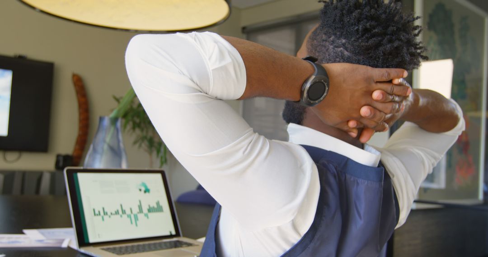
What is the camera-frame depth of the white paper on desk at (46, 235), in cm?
115.5
